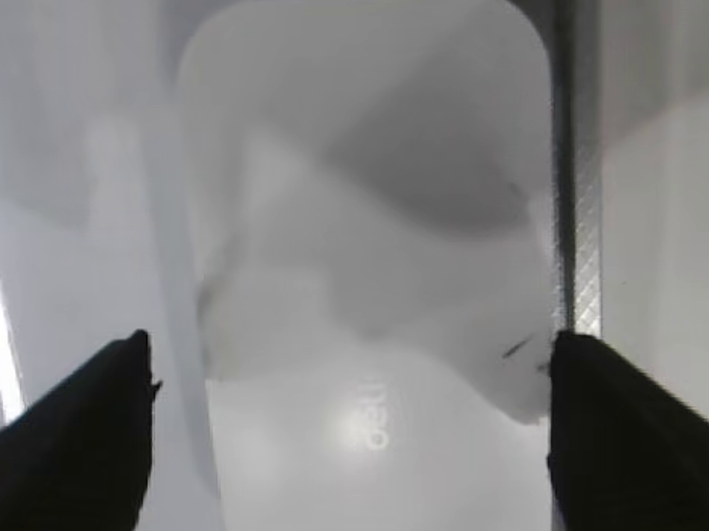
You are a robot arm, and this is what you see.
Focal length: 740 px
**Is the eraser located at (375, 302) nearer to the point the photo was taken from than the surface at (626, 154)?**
Yes

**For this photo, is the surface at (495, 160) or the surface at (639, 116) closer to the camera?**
The surface at (495, 160)

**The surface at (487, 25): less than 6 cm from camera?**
No

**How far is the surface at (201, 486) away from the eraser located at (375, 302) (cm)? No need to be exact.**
8 cm

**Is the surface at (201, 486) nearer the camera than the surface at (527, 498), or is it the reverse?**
The surface at (527, 498)

